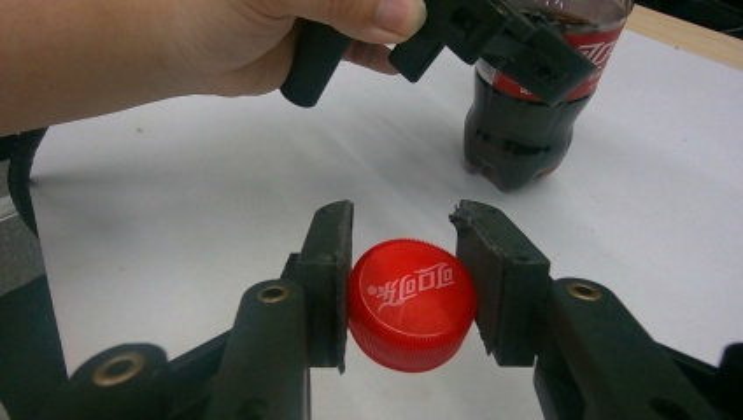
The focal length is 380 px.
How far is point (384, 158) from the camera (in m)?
0.269
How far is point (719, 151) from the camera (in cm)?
25.0
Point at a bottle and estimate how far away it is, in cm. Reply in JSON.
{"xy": [523, 132], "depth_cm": 20.1}
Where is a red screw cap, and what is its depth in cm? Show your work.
Pixel: (412, 303)
Endpoints: (412, 240), (412, 371)
Size in the image = 371 - 240 = 131 px
Physical size ≈ 2.9 cm
Depth = focal length · physical size / size in the image = 380 · 2.9 / 131 = 8.4 cm
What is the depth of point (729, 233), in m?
0.212
